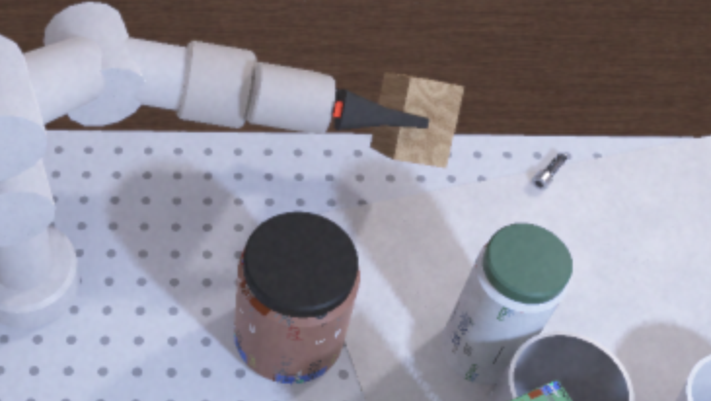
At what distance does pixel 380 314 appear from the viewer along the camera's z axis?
0.844 m

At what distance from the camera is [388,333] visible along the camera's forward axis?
32.88 inches

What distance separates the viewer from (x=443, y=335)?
32.54 inches

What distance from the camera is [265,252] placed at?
0.718 m

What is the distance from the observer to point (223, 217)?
878 mm

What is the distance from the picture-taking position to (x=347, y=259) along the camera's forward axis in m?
0.723
